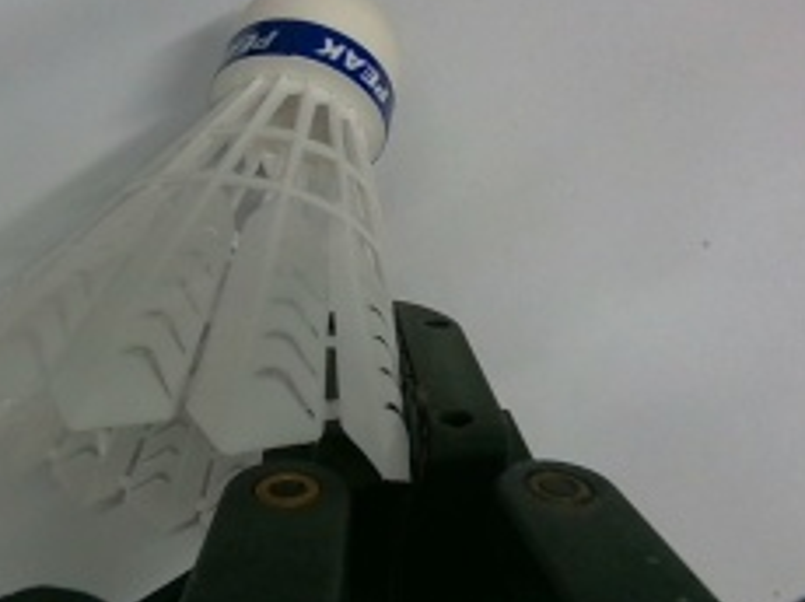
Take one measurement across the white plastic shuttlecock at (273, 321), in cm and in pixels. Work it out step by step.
True size: about 4.5 cm
Opposite edges: (124, 190), (405, 437)
Size in pixels = sqrt((405 - 124)^2 + (437 - 190)^2) = 374 px
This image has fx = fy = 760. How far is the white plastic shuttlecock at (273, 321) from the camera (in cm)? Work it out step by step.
Depth = focal length * true size / size in pixels = 760 * 4.5 / 374 = 9.1 cm
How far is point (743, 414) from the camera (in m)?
0.134
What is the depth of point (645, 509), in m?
0.131
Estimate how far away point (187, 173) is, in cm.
9.1
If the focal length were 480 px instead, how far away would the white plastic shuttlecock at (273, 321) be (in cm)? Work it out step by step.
Depth = focal length * true size / size in pixels = 480 * 4.5 / 374 = 5.8 cm
